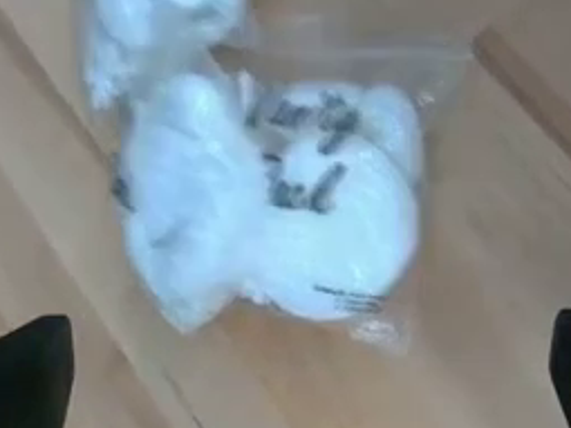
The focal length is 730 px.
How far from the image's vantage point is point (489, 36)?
0.798 feet

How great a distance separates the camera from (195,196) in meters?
0.223

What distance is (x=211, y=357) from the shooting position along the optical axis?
28.2 centimetres

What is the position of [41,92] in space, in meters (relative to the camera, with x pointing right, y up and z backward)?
(-0.108, 0.053, -0.320)

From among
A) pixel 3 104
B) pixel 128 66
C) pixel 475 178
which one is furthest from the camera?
pixel 3 104

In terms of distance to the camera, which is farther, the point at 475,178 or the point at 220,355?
the point at 220,355

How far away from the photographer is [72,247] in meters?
0.311

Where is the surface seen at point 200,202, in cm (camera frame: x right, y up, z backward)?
(-2.6, 0.3, -22.3)

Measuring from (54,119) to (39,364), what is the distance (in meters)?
0.244

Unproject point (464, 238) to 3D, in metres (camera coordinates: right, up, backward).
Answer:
(0.059, -0.008, -0.245)

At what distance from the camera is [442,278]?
248 millimetres

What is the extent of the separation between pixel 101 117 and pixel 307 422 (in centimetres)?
15.0

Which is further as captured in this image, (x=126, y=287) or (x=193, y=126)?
(x=126, y=287)

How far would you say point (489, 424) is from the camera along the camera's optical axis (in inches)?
9.46

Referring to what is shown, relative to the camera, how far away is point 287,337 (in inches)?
10.62

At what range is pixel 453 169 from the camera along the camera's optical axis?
247mm

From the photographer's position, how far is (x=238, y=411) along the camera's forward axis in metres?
0.277

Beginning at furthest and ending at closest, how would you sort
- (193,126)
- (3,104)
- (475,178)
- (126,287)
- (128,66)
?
(3,104), (126,287), (128,66), (475,178), (193,126)

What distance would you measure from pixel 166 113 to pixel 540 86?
11.9cm

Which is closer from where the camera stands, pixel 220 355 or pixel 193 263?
pixel 193 263

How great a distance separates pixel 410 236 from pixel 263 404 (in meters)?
0.088

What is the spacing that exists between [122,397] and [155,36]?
0.146m

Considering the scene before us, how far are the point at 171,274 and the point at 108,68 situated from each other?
0.309 ft
